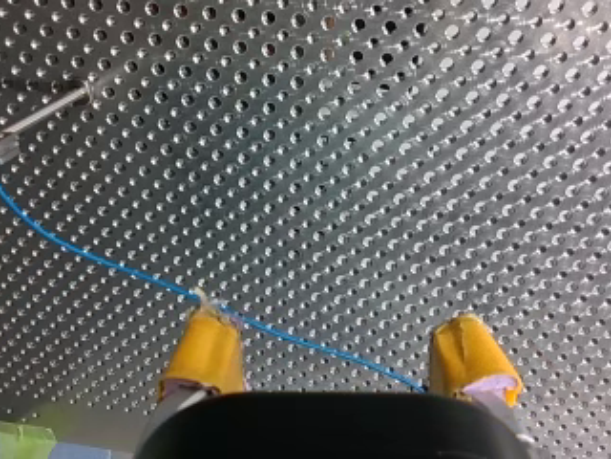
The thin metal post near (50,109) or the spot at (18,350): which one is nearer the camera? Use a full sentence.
Of the two, the thin metal post near (50,109) and the spot at (18,350), the one nearest the camera is the thin metal post near (50,109).

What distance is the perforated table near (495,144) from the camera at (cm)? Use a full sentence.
From the viewpoint of this photo, the perforated table near (495,144) is 39.1 cm away.

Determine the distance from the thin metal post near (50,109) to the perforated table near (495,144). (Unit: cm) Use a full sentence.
The distance separating the thin metal post near (50,109) and the perforated table near (495,144) is roughly 29.7 cm.

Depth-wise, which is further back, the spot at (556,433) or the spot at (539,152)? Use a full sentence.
Of the spot at (556,433) and the spot at (539,152), the one farther from the camera is the spot at (556,433).

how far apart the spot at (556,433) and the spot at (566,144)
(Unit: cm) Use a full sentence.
The distance separating the spot at (556,433) and the spot at (566,144) is roughly 26.6 cm.

